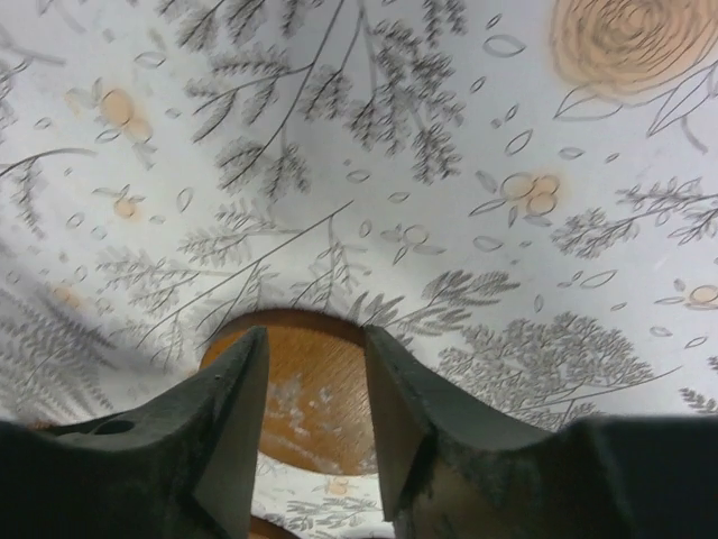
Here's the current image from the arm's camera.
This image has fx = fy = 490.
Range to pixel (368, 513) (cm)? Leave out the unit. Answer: 30.0
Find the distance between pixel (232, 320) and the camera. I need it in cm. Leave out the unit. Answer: 21.7
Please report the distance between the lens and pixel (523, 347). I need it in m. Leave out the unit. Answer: 0.194
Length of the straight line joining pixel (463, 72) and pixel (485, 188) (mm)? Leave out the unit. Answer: 36
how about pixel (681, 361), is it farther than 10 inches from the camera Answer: no
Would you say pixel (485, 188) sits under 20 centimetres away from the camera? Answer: yes
